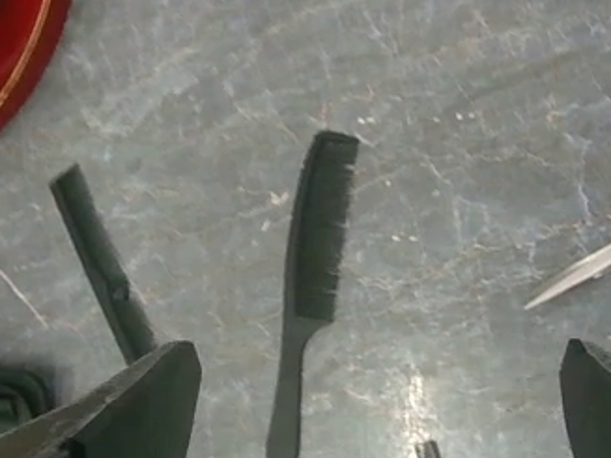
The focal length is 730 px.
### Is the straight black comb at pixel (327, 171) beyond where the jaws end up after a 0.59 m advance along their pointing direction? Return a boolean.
false

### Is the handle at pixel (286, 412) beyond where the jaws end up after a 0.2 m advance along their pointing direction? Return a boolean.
false

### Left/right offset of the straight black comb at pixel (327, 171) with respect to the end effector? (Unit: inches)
left 1.3 in

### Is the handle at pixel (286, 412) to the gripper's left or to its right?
left

